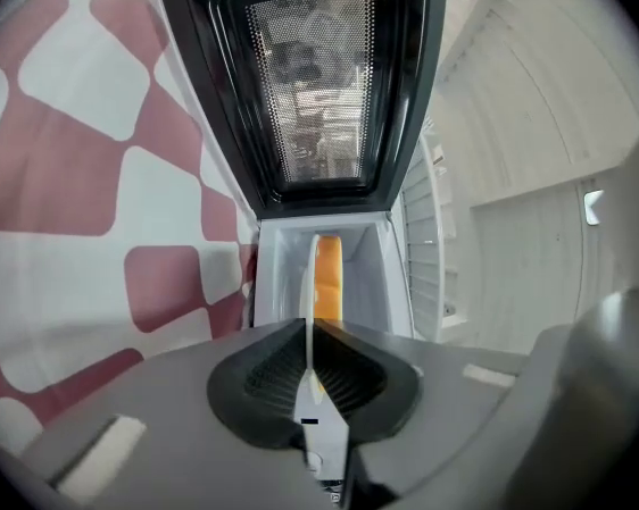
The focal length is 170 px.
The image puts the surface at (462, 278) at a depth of 180 centimetres.
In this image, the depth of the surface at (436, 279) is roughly 131 centimetres.
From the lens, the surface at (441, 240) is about 123 centimetres away.
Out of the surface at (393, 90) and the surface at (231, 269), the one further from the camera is the surface at (231, 269).
